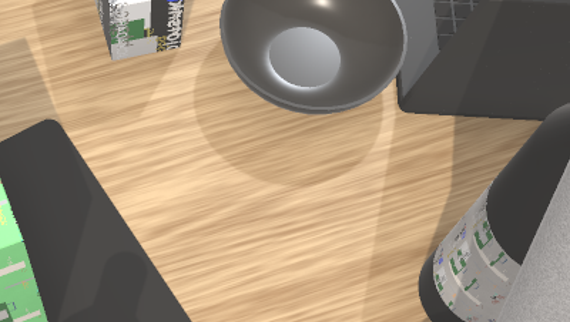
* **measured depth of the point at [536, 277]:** 0.419m
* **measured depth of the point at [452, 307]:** 0.683m
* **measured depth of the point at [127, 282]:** 0.697m
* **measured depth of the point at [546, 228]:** 0.402m
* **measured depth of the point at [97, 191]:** 0.729m
